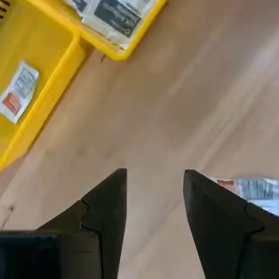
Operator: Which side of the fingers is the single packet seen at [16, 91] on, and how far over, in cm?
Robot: Just about 13.2 centimeters to the left.
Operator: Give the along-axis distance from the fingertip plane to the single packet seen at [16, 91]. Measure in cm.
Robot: 16.3 centimeters more.
